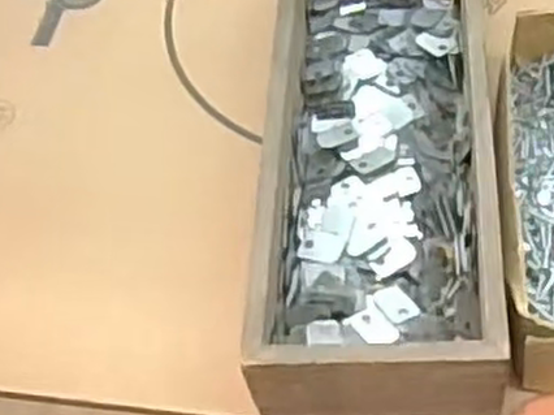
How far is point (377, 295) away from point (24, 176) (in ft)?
0.683

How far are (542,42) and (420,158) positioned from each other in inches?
3.77

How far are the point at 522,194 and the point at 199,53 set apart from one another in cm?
20.9

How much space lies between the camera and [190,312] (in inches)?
17.76

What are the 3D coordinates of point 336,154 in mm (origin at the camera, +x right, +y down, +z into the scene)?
(28, -26, 446)

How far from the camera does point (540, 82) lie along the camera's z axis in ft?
1.535

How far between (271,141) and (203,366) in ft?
0.355

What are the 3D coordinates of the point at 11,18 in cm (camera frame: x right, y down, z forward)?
(-15.3, -11.0, 55.8)

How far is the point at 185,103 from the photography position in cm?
51.4

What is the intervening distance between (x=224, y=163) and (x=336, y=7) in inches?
4.28

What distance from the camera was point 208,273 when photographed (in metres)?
0.461

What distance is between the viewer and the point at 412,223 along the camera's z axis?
416 millimetres

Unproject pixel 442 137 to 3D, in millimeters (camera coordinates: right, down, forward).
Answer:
(81, -34, 451)

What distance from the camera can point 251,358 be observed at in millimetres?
353

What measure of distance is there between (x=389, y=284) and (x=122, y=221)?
0.150 meters

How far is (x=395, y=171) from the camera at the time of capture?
435mm

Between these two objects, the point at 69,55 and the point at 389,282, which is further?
the point at 69,55

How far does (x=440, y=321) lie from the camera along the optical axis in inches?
15.29

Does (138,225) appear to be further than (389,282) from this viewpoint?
Yes

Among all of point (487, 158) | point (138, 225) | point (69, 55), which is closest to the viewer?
point (487, 158)

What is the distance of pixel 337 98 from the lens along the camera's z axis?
470 millimetres

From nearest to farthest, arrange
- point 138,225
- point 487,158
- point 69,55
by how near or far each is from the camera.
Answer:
1. point 487,158
2. point 138,225
3. point 69,55
